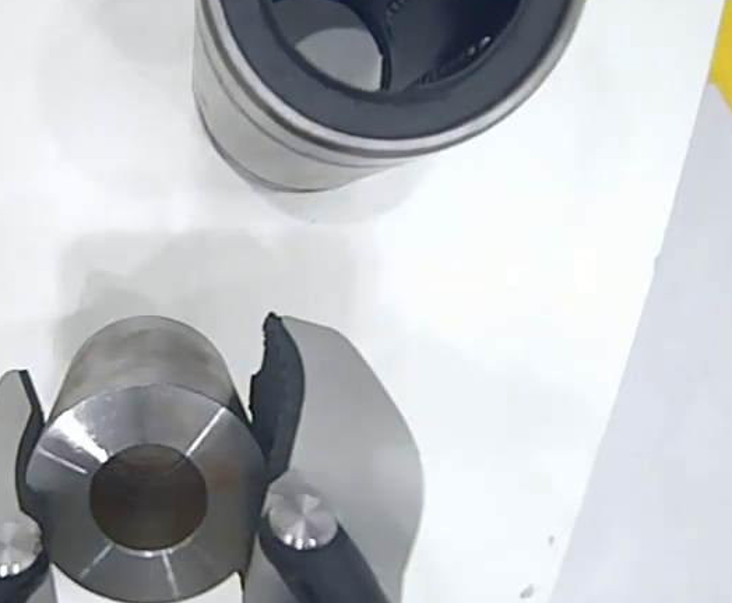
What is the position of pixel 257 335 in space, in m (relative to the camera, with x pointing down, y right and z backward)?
(0.008, -0.027, -0.161)

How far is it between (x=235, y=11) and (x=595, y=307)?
0.398 feet

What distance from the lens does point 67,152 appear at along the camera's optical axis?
5.82 inches

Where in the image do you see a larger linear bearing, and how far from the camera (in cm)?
(391,18), 14.8 cm

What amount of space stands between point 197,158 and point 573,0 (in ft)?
0.284

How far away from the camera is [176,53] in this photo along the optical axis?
0.498 feet

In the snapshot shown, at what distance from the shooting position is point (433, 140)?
0.314ft

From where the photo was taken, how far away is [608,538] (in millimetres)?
844

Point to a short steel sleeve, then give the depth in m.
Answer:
[140, 494], 0.090 m

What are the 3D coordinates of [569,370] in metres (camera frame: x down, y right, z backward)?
(0.017, 0.048, -0.180)

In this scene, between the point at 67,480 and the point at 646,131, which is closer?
the point at 67,480

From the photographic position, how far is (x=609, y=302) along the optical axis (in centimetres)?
18.0

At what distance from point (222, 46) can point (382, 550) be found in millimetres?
70

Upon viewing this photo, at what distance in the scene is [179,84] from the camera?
0.153 metres

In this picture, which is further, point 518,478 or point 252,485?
point 518,478

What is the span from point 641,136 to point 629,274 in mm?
32

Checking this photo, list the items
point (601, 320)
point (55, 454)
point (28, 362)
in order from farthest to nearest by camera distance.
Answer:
point (601, 320)
point (28, 362)
point (55, 454)

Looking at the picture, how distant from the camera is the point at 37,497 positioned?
0.085 meters

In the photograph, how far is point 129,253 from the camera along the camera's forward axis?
0.502 ft
